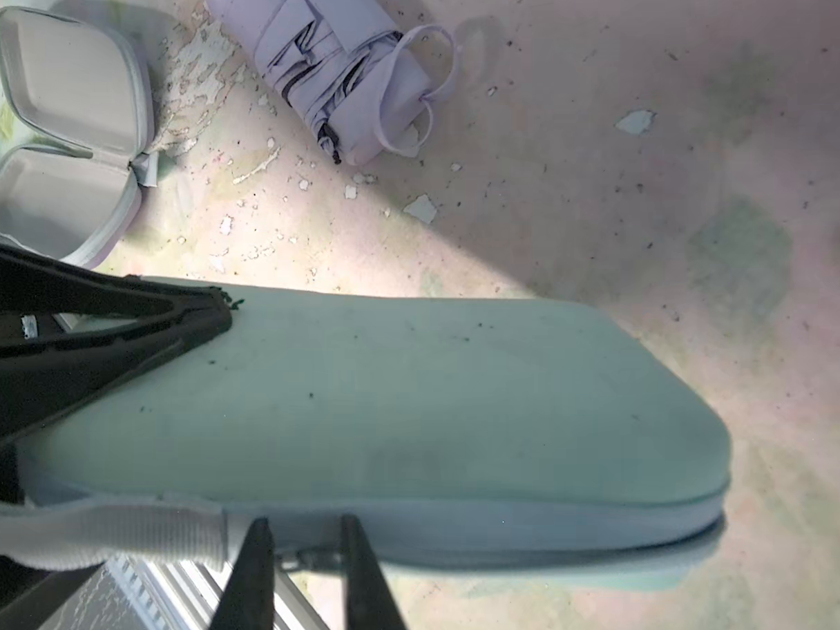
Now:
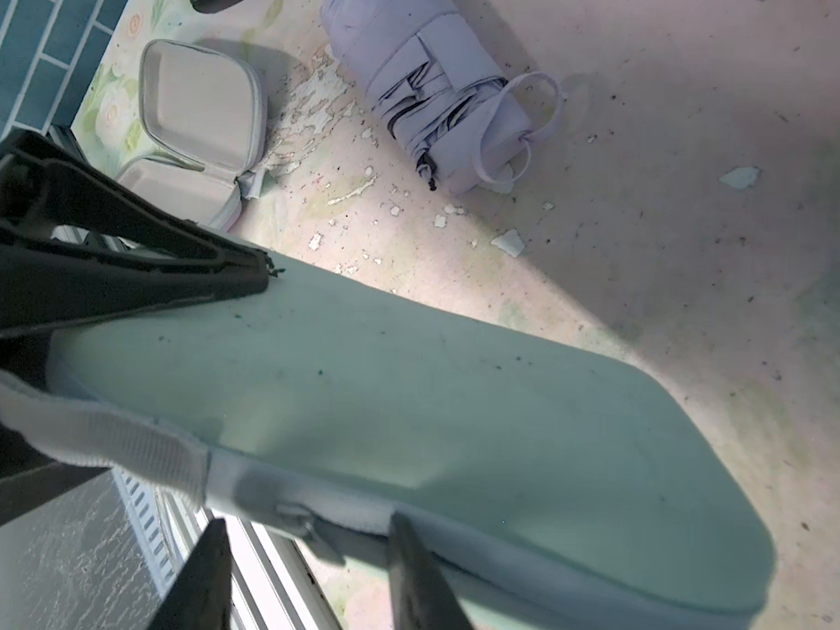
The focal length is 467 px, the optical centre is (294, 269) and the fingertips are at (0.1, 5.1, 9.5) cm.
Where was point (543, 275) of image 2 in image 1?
[458, 240]
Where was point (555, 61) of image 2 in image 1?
[448, 5]
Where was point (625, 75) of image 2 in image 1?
[519, 17]
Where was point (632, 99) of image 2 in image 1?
[528, 44]
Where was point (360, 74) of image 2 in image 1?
[244, 37]
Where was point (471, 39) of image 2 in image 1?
out of view
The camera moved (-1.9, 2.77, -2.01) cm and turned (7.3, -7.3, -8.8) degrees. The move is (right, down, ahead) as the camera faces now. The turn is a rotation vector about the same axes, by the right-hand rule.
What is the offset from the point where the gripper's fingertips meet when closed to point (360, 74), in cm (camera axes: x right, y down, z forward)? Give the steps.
Same point in image 1: (244, 37)
Lens distortion: small
Without the rotation = (244, 37) rotated by (-7.3, 7.3, 8.8) degrees = (334, 107)
Shift in y = 107 - 74 = 33 px
Pixels from centre = 107 - 269 = -162 px
Depth = (focal length * move down - pixels from centre * move ahead) / shift = (467 * 2.77 - (-162) * (-2.01)) / 33 = (1293.59 - 325.62) / 33 = 967.97 / 33 = 29.3 cm
Right of the camera ~ 4.2 cm
Down from the camera ~ -11.4 cm
From the fingertips = (right, down, depth) - fingertips = (4.2, -11.4, 29.3) - (0.1, 5.1, 9.5) = (4.1, -16.5, 19.8) cm
Would the fingertips close on that exact spot? no
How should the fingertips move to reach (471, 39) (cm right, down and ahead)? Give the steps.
Same point in image 1: out of view, so can't triangulate
Depth ~ 25.7 cm
Right of the camera ~ 9.7 cm
Down from the camera ~ -11.8 cm
From the fingertips = (right, down, depth) - fingertips = (9.7, -11.8, 25.7) - (0.1, 5.1, 9.5) = (9.6, -16.9, 16.2) cm
Would the fingertips close on that exact spot? no
